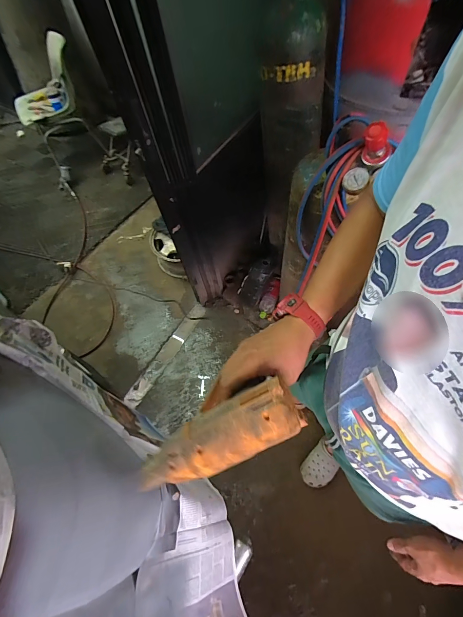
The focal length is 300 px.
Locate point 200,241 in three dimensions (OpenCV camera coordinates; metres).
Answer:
(-0.163, -0.351, 1.565)

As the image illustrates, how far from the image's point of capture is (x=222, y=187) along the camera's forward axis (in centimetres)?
133.3

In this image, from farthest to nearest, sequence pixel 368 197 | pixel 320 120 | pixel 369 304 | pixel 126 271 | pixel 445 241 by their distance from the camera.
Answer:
1. pixel 126 271
2. pixel 320 120
3. pixel 368 197
4. pixel 369 304
5. pixel 445 241

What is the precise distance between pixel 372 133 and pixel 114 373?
146.9 cm

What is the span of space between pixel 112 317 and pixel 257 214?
102.9 centimetres

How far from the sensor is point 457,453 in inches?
10.64

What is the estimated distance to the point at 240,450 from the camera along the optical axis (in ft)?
1.148

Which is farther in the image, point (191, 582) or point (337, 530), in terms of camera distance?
point (337, 530)

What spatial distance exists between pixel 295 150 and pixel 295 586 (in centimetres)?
162.5

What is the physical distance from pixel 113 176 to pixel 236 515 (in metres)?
2.290

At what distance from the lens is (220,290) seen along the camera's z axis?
1.659m

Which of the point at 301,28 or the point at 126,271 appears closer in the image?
the point at 301,28

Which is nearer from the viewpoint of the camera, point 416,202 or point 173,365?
point 416,202

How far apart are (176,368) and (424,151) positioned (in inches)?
56.85

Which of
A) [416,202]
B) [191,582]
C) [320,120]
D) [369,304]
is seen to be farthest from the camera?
[320,120]

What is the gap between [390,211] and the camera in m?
0.303

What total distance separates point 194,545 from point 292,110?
1297 millimetres

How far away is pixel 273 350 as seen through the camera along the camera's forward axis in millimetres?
401

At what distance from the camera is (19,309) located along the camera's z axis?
1784 millimetres

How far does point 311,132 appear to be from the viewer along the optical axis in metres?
1.098

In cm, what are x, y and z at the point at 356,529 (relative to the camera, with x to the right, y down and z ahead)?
(48.1, 85.3, 114.6)

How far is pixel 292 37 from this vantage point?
0.871 meters

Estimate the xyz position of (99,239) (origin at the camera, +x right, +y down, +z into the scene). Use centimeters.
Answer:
(-91.3, -47.7, 205.4)
